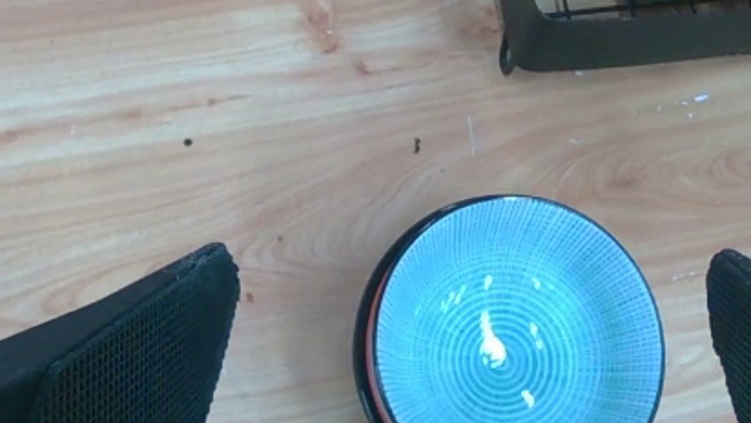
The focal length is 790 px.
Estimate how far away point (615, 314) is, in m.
0.313
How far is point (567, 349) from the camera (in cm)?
31.7
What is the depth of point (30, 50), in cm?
38.3
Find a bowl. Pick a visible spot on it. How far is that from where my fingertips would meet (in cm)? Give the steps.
Where the fingertips would meet: pixel (469, 261), depth ≈ 14.9 cm
Bowl: pixel (509, 332), depth ≈ 31.8 cm
Forward = object depth - fingertip depth = 31.8 - 14.9 = 16.9 cm
Right of the fingertips ≈ 1.5 cm
Down from the fingertips ≈ 5.0 cm
Distance = √(forward² + right² + down²) = √(16.9² + 1.5² + 5.0²) = 17.7 cm
